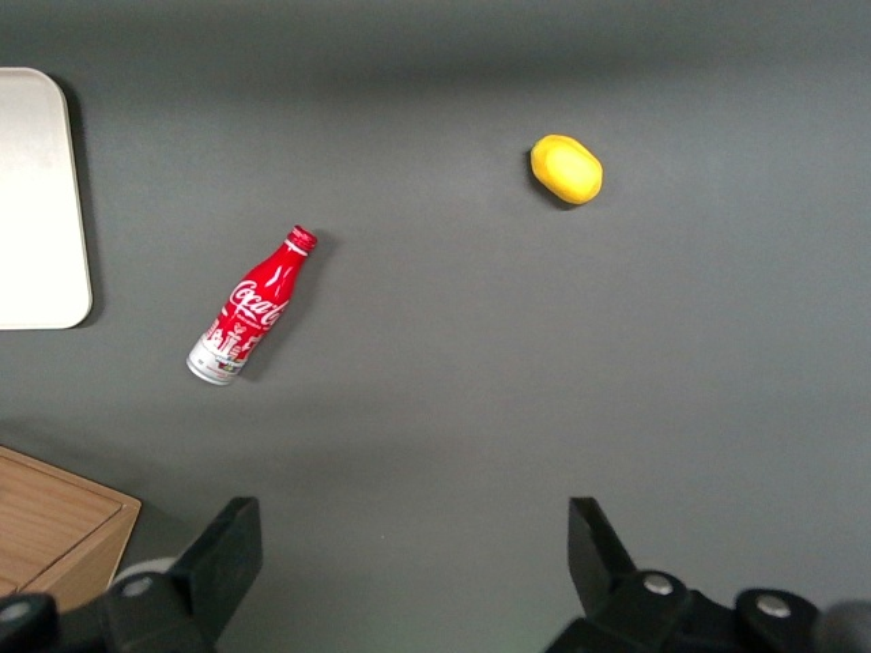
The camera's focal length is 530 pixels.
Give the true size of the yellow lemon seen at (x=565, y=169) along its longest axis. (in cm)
Roughly 8 cm.
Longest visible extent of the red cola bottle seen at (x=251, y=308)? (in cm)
Roughly 20 cm.
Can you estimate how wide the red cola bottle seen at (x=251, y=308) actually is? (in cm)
Roughly 5 cm.
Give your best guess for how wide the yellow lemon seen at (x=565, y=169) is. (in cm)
Roughly 5 cm.
